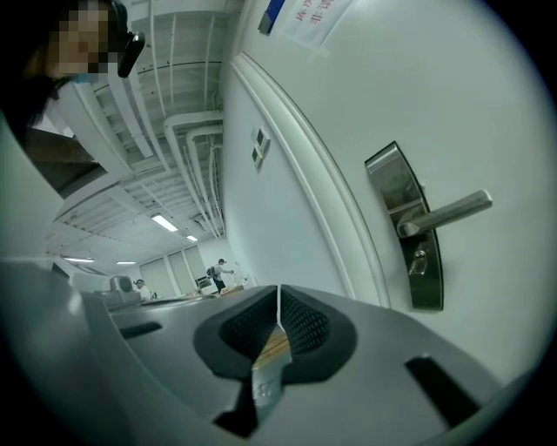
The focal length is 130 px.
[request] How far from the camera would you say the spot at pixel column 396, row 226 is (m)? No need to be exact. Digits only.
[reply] 0.2
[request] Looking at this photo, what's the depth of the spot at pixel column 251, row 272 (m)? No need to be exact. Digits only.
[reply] 2.1
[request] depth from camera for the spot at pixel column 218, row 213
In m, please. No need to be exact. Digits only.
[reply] 3.1
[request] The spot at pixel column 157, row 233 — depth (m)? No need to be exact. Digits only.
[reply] 2.7
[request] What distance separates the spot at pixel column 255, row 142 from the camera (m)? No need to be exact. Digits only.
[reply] 0.6
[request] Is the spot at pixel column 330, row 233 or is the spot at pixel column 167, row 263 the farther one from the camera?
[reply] spot at pixel column 167, row 263
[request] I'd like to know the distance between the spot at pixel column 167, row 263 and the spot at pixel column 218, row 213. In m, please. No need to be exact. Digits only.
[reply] 3.4
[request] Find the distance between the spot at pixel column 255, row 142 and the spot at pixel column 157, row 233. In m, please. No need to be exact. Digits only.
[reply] 3.8
